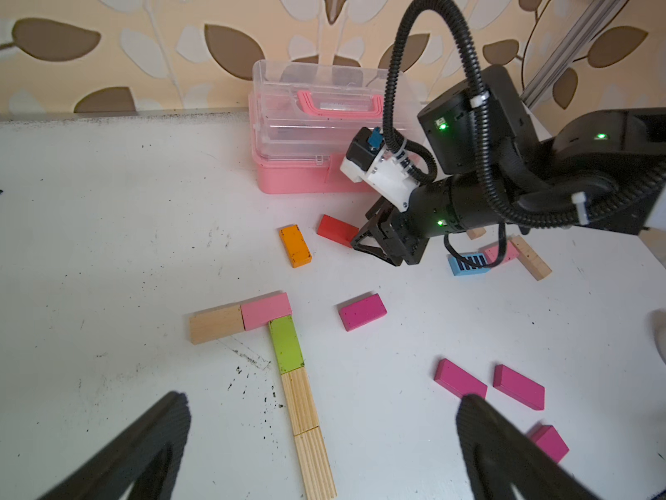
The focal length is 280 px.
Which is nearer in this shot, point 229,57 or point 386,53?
point 229,57

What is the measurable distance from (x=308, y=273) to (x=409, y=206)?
0.164 meters

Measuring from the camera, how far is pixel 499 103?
0.693 ft

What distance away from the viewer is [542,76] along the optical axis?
727 mm

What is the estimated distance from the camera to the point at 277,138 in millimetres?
370

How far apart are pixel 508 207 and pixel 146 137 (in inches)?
20.68

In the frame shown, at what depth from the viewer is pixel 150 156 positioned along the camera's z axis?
1.437ft

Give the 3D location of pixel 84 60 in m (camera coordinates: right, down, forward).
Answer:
(-0.386, -0.275, 0.417)

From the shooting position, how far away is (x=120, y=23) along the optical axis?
1.303 ft

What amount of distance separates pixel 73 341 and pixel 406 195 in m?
0.403

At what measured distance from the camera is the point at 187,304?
0.344 meters

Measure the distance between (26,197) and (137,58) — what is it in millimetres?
254

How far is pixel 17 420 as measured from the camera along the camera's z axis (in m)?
0.264

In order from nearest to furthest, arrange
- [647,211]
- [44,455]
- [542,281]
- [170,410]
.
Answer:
[170,410] < [647,211] < [44,455] < [542,281]

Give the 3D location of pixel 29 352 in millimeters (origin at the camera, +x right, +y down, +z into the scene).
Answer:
(-328, 103, 290)

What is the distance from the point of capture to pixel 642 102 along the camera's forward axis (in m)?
0.595

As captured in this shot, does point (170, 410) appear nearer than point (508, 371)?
Yes

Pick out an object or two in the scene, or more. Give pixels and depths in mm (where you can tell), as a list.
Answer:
- plain wooden block (216, 323): 326 mm
- light pink block (266, 310): 345 mm
- lime green block (286, 344): 331 mm
- white table (77, 216): 369 mm
- blue-striped block (468, 263)
